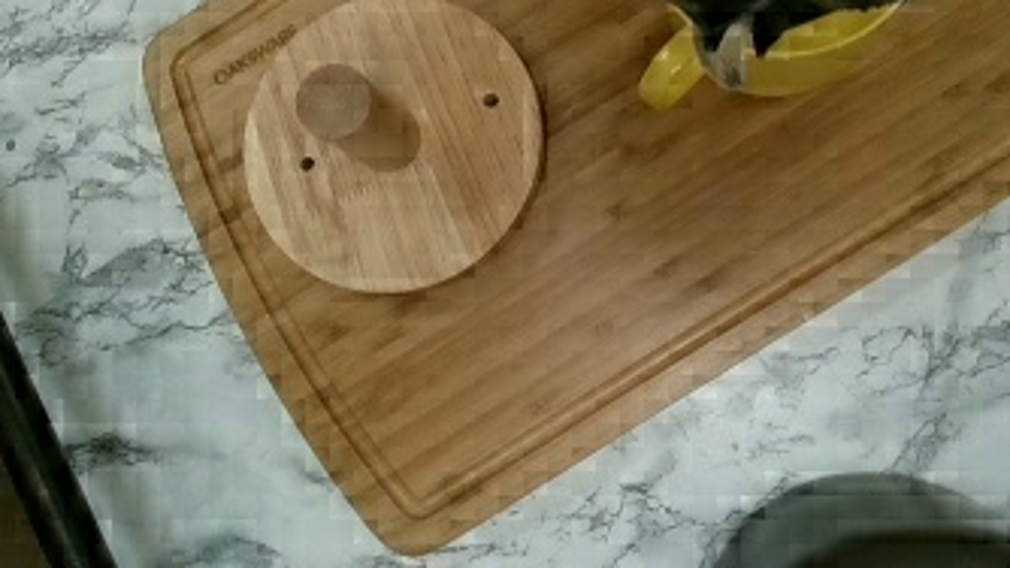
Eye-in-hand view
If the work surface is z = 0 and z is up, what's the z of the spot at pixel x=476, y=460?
20 millimeters
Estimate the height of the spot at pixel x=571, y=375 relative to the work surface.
19 millimeters
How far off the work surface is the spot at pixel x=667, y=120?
18 millimeters
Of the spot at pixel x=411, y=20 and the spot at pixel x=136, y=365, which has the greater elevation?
The spot at pixel x=411, y=20
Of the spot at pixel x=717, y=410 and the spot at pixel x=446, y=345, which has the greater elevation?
The spot at pixel x=446, y=345
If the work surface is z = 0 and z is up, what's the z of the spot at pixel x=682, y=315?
16 millimeters
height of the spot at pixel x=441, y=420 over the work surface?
20 millimeters
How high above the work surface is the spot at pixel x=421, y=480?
20 millimeters
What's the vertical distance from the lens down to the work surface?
449 millimeters
